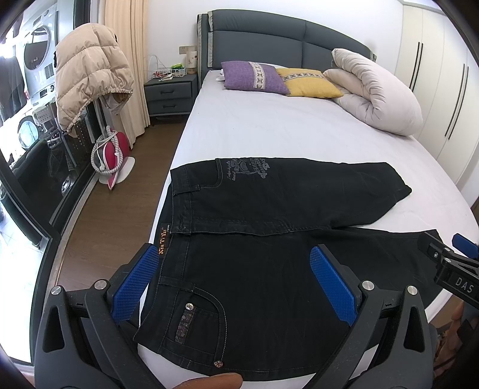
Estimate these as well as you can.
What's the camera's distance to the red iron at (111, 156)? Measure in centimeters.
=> ~121.7 centimeters.
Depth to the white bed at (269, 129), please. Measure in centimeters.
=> ~71.7 centimeters.
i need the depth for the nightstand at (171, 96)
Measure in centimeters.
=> ~165.9 centimeters.
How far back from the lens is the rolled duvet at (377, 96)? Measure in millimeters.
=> ~809 millimeters.
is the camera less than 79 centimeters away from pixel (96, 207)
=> No.
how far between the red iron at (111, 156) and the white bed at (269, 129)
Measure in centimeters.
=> ~124.4 centimeters.
